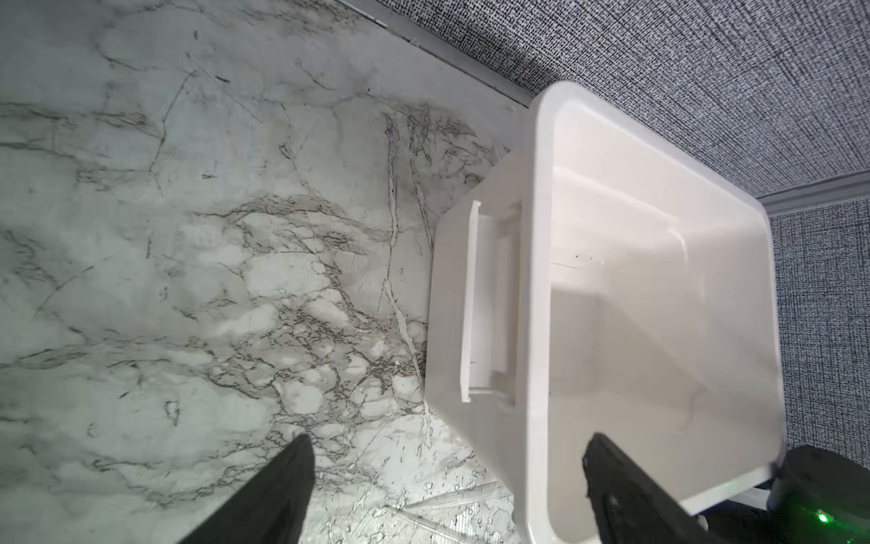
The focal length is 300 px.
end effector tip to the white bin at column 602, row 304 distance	37.9 cm.
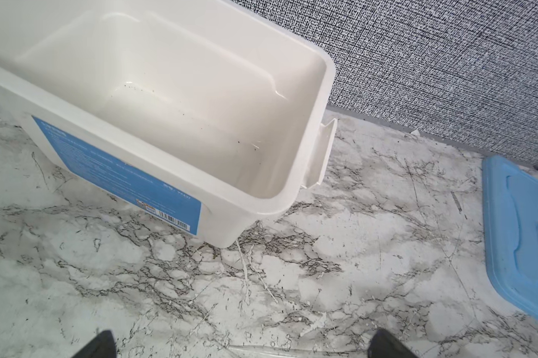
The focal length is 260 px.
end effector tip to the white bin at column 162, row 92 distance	42.6 cm.
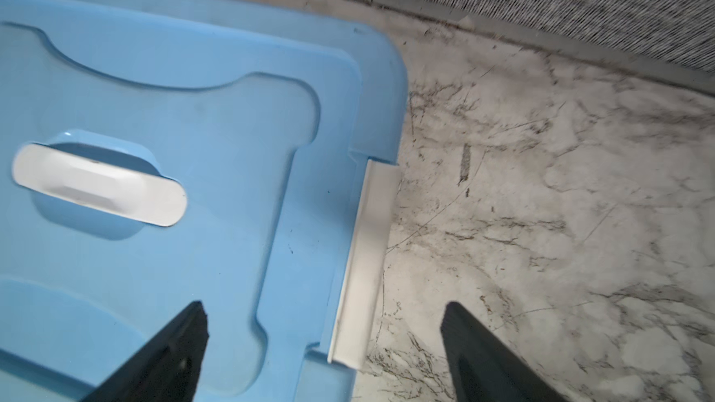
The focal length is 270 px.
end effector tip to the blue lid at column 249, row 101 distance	11.3 cm.
